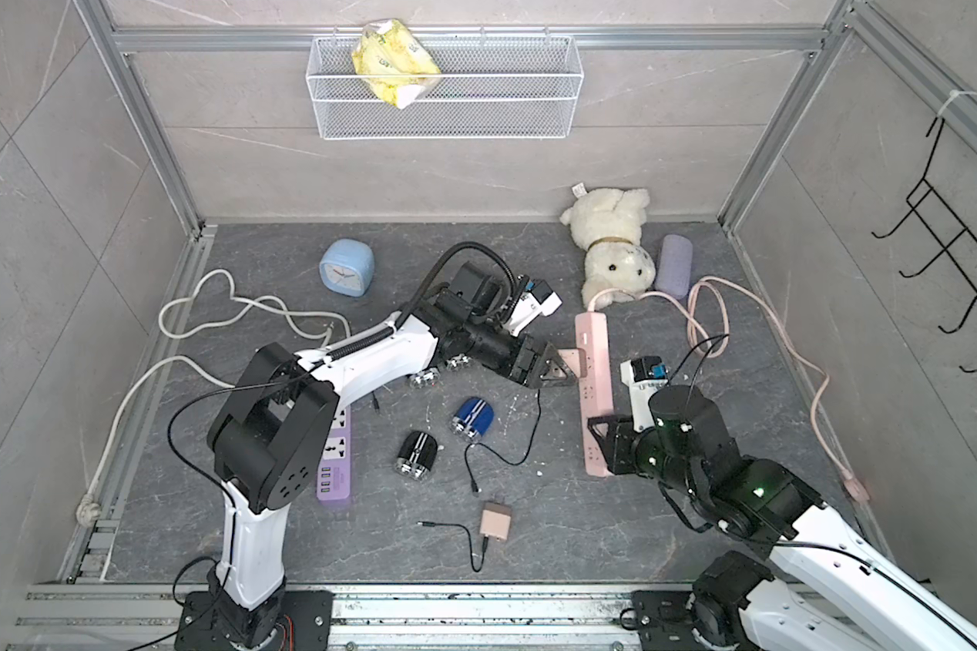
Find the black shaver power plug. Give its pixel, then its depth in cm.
(417, 454), 87.3 cm
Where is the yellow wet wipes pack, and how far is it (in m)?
(388, 56), 0.879 m
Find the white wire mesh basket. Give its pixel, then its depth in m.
(485, 89), 0.908 m
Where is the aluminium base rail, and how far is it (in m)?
(55, 645), 0.741 m
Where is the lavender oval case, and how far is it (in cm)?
(674, 260), 112.5 cm
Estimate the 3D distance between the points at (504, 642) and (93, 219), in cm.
87.1
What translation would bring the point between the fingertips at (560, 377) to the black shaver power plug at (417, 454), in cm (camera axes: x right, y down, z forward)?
-21.1, 13.0, 5.4
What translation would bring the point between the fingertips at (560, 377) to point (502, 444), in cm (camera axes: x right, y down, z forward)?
-7.3, 12.8, 9.2
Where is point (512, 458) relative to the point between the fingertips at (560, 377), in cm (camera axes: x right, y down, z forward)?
-5.8, 14.6, 8.1
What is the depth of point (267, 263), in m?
1.163
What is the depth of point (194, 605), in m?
0.765
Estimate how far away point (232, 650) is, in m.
0.730
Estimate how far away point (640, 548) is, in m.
0.815
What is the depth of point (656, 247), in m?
1.170
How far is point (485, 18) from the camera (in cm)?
92.7
